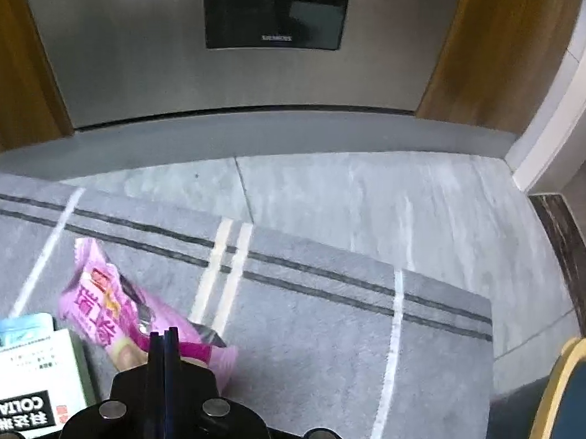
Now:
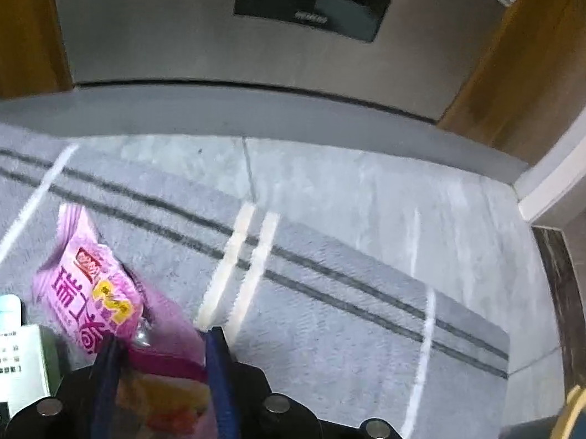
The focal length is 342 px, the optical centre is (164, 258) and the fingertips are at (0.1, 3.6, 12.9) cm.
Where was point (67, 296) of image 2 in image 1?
[87, 307]
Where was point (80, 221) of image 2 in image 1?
[92, 250]
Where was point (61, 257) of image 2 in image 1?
[80, 279]
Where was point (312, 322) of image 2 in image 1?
[286, 308]
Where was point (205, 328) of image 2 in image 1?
[198, 322]
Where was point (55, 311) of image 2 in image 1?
[79, 321]
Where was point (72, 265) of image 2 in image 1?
[89, 283]
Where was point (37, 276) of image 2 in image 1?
[62, 297]
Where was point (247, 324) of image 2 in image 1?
[232, 316]
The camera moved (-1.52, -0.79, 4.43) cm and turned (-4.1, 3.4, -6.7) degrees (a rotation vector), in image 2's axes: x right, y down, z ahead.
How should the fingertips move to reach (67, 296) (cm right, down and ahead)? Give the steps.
Same point in image 1: (87, 307)
Lens distortion: small
Corrected for the turn = (87, 307) rotated by (4.1, -3.4, 6.7) degrees = (62, 272)
Disparity in y = 272 − 296 = -24 px
Pixels from centre = 272 − 258 = 14 px
Depth = (focal length × move down − pixels from centre × move ahead) / disparity = (342 × (-0.79) − 14 × 4.43) / (-24) = (-270.18 − 62.02) / (-24) = -332.2 / (-24) = 13.8 cm
Right of the camera = (x − centre x) × depth / focal length = (67 − 164) × 13.8 / 342 = -3.9 cm
Down from the camera = (y − centre y) × depth / focal length = (296 − 258) × 13.8 / 342 = 1.5 cm
Offset = (right, down, depth) − fingertips = (-3.9, 1.5, 13.8) − (0.1, 3.6, 12.9) = (-4.0, -2.1, 0.9) cm
Between the fingers? maybe
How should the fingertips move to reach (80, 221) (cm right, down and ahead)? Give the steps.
Same point in image 1: (92, 250)
Lens distortion: small
Corrected for the turn = (92, 250) rotated by (4.1, -3.4, 6.7) degrees = (73, 215)
Disparity in x = 73 − 80 = -7 px, too small to triangulate
Depth ≈ 13.6 cm
Right of the camera = (x − centre x) × depth / focal length = (80 − 164) × 13.6 / 342 = -3.3 cm
Down from the camera = (y − centre y) × depth / focal length = (221 − 258) × 13.6 / 342 = -1.5 cm
Offset = (right, down, depth) − fingertips = (-3.3, -1.5, 13.6) − (0.1, 3.6, 12.9) = (-3.4, -5.1, 0.7) cm
Between the fingers? no
